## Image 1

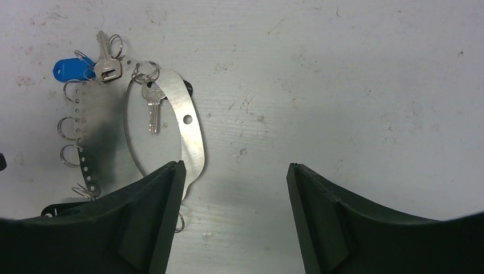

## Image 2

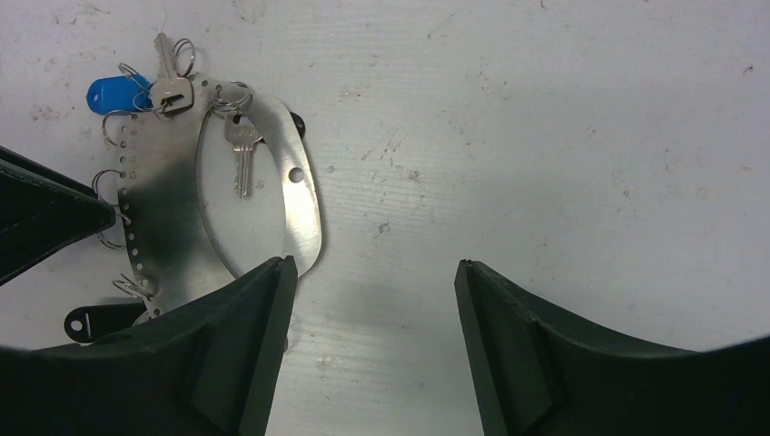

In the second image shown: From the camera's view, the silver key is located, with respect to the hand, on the left.
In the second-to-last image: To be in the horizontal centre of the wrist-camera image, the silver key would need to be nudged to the right.
